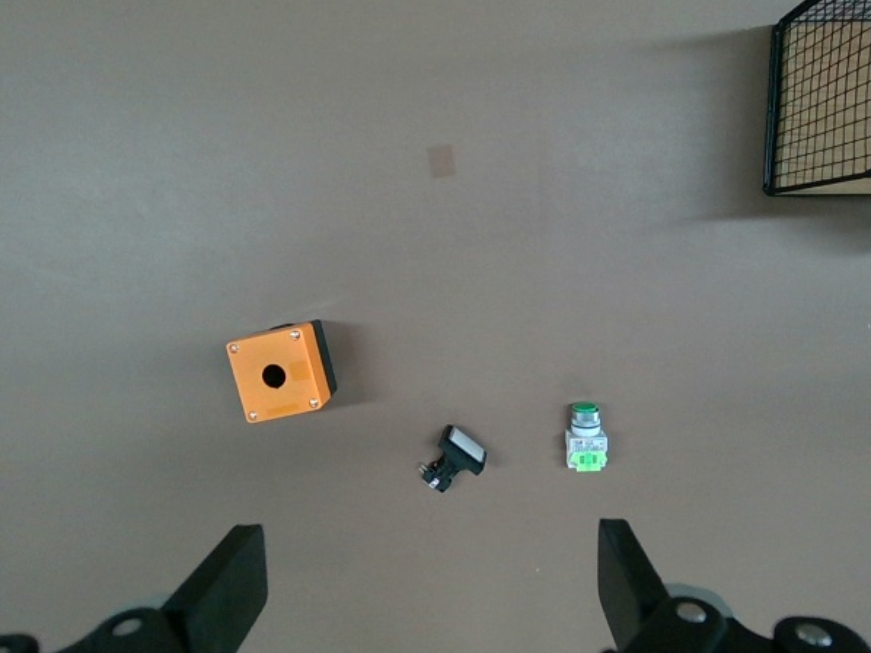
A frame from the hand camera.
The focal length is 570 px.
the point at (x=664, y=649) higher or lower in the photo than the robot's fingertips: lower
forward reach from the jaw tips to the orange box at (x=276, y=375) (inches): 14
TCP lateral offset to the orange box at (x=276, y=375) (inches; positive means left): 7
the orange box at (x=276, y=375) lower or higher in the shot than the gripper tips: higher
